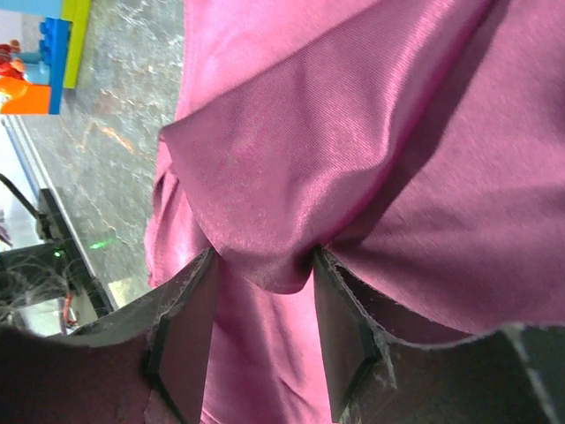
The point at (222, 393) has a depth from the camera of 7.5 inches.
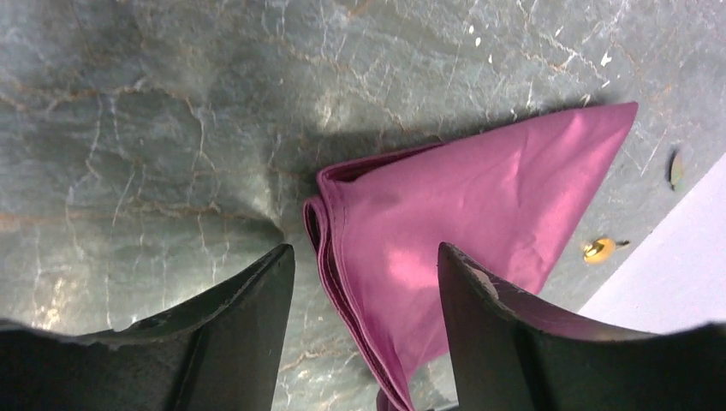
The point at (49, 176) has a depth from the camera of 3.6 inches.
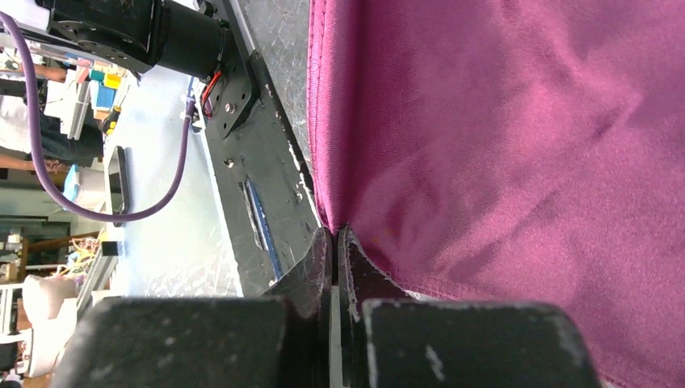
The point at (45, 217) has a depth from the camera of 196.2 inches.
